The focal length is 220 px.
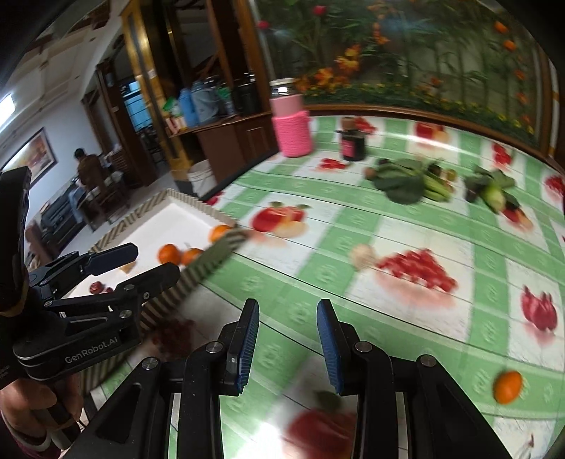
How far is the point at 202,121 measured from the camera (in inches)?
52.20

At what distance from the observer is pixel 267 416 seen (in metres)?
0.137

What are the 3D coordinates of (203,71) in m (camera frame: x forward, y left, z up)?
(1.372, 0.738, 1.635)

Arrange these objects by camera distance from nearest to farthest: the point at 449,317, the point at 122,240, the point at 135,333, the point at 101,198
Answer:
the point at 135,333 → the point at 449,317 → the point at 122,240 → the point at 101,198

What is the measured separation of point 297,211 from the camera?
31.8 cm

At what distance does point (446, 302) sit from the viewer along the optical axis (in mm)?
170

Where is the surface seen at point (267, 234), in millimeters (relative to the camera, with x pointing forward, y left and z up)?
(295, 22, 23)

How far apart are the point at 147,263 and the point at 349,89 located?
1297 mm

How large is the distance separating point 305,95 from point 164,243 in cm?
126.1

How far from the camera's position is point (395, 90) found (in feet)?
2.755

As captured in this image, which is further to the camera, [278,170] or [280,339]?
[278,170]

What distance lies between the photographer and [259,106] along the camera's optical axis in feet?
3.992

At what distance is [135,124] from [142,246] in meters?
4.671

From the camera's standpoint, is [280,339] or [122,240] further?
[122,240]

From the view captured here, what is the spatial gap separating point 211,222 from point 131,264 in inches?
5.92

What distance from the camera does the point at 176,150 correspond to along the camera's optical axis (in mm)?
1825

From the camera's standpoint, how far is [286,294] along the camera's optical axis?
22.2cm

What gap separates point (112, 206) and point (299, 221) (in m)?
3.539

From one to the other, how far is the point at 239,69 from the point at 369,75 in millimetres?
901

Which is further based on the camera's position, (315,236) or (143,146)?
(143,146)

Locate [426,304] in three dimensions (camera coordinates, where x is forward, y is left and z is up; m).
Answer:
(0.176, -0.138, -0.052)

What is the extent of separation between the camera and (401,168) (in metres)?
0.299

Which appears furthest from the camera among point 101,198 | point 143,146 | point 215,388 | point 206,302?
point 143,146
